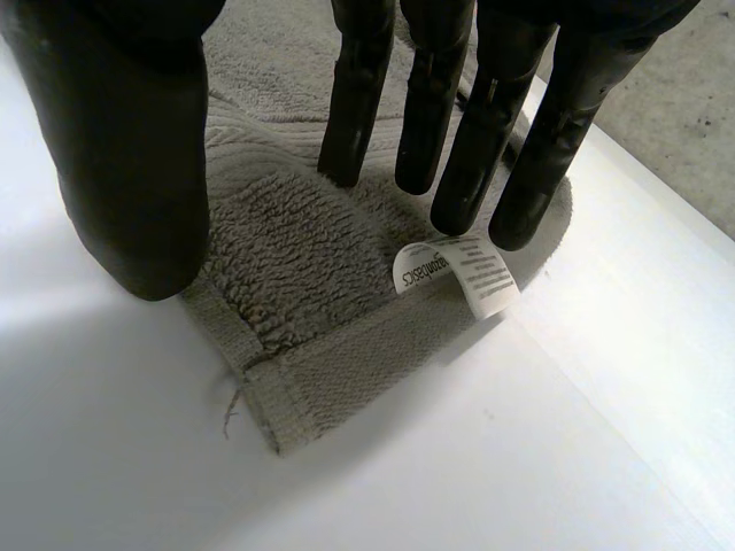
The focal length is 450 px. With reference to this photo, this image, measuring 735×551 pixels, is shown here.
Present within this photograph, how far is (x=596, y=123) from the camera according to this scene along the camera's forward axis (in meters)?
0.62

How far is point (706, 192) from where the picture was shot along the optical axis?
1.823 feet

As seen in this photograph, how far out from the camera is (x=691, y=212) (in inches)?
21.22

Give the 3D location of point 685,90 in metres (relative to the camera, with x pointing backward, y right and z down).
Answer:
(-0.550, 0.395, -0.223)

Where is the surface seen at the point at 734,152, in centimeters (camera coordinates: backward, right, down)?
(-53.2, 44.0, -14.2)

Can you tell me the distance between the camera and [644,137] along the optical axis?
58.6 cm

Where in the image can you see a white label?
(484, 276)

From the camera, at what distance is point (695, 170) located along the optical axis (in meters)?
0.56

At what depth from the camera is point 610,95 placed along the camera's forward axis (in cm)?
60.2

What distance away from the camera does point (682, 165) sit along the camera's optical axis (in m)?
0.57

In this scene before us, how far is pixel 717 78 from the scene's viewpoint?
20.81 inches
